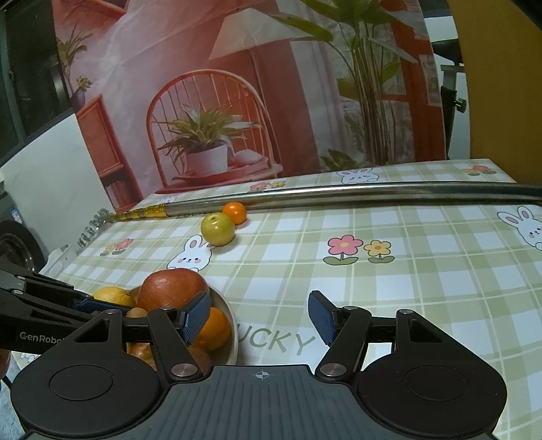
Depth comparison between point column 438, row 101 and point column 294, row 212: which is farther? point column 438, row 101
Depth of point column 457, row 264 from the viewer? Roughly is fine. 8 in
camera to point column 349, row 38 distance pls
Roughly is fine. 19 in
How far into the scene is point column 445, row 190, counting from the camera? Roughly is fine. 11 in
If you measured straight from point column 438, row 101 to point column 457, row 264 with a ruler, what would you get? Roughly is fine. 22 in
Tell me the distance from the viewpoint to point column 294, row 48. Roughly is fine. 21 in
What's the depth to point column 176, row 141? Roughly is fine. 30 in
